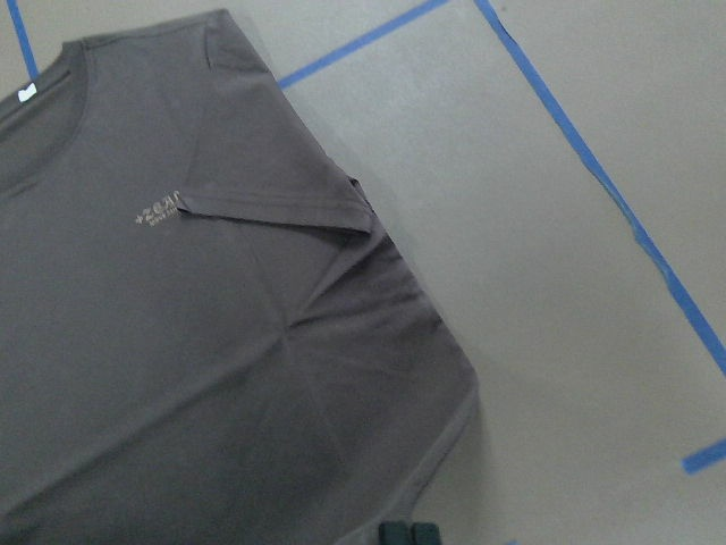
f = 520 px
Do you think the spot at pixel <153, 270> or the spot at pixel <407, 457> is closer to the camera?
spot at pixel <407, 457>
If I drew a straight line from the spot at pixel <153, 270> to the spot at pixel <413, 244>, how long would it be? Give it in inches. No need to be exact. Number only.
9
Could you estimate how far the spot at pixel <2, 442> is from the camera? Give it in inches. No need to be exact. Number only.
17
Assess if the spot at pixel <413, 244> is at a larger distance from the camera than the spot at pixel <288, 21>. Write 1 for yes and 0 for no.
0
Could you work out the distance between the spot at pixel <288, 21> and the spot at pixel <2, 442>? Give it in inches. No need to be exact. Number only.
17
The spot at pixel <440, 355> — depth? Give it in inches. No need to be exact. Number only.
15
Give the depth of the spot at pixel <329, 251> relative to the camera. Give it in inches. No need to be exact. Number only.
16
